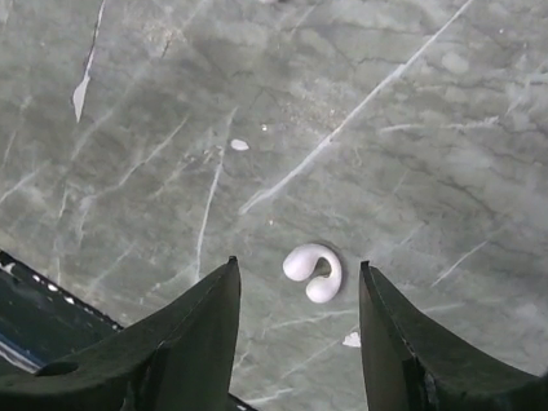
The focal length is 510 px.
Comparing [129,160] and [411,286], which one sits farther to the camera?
[129,160]

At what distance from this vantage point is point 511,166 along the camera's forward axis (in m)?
0.189

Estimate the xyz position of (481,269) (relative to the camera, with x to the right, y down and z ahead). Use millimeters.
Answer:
(87, 27, 206)

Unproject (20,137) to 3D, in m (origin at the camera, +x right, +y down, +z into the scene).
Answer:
(-0.135, -0.036, 0.282)

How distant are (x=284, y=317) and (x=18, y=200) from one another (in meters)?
0.166

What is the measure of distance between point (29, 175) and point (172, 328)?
0.226 meters

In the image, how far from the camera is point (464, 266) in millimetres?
208

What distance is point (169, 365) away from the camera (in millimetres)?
83

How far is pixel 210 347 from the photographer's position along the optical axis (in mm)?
110

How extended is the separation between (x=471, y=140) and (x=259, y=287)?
0.401 feet

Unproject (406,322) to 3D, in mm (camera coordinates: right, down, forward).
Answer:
(26, 23, 96)

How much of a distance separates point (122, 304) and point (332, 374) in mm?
125

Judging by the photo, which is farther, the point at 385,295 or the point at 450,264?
the point at 450,264

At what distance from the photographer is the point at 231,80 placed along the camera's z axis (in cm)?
22.4

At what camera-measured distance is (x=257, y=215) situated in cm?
24.0

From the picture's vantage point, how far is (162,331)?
0.095 meters

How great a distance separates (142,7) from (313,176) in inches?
4.17

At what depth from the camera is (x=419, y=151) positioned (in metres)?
0.201

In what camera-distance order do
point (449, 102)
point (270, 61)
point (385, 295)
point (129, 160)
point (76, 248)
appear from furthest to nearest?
point (76, 248), point (129, 160), point (270, 61), point (449, 102), point (385, 295)

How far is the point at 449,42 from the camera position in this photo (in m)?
0.185

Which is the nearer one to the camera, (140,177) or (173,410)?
(173,410)

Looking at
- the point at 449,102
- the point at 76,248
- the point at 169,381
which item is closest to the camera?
the point at 169,381

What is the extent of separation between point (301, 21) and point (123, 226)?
0.465 feet
